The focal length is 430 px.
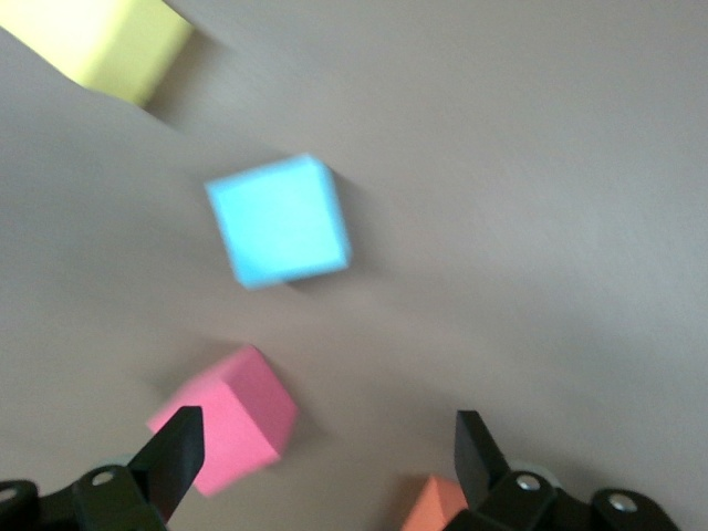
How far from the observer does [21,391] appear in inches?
13.05

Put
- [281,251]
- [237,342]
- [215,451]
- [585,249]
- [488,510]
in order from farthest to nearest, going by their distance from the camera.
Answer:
[237,342]
[585,249]
[215,451]
[281,251]
[488,510]

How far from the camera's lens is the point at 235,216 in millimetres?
238

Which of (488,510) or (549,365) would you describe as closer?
(488,510)

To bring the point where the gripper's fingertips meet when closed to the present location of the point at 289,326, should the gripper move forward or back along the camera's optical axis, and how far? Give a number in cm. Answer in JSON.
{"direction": "forward", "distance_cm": 14.7}

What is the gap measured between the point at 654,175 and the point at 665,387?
5.99 inches

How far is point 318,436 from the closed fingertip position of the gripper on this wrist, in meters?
0.177

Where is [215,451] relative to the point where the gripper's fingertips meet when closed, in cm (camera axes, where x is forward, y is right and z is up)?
(10.4, -7.9, -5.2)

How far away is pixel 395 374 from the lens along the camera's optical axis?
31.4cm

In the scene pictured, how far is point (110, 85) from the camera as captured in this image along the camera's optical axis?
0.806 feet

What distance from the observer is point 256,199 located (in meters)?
0.236

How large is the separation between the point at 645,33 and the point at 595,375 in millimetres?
226

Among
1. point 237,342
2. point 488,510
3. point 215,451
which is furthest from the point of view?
point 237,342

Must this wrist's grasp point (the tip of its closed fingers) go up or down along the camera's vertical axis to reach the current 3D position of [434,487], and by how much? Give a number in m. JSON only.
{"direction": "down", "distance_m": 0.099}

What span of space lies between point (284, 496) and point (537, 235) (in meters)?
0.276

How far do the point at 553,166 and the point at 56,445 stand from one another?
42.8 cm

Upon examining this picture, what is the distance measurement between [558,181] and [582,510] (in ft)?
0.750

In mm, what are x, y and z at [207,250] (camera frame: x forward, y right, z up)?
(303, -106, 14)

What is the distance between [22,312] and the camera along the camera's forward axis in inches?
12.54

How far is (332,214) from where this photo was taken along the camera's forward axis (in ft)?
0.776

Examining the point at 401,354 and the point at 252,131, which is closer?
the point at 252,131

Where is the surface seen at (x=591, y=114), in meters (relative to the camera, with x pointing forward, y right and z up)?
(0.273, 0.150, 0.100)

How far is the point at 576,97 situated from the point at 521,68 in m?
0.040

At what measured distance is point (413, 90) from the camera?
275 mm

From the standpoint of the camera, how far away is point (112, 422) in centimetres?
33.3

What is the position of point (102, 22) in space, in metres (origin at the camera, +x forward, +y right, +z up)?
(0.220, -0.132, 0.128)

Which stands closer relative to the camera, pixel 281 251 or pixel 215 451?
pixel 281 251
